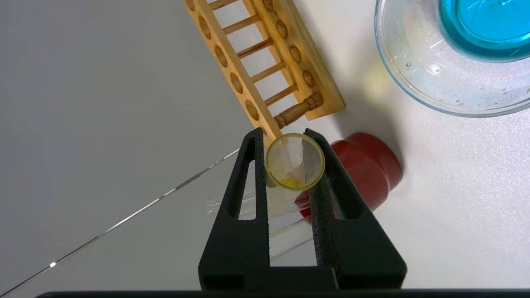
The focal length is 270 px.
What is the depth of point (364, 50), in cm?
22.0
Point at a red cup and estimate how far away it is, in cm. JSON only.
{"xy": [367, 157], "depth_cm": 24.7}
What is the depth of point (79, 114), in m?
0.39
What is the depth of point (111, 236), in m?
0.40
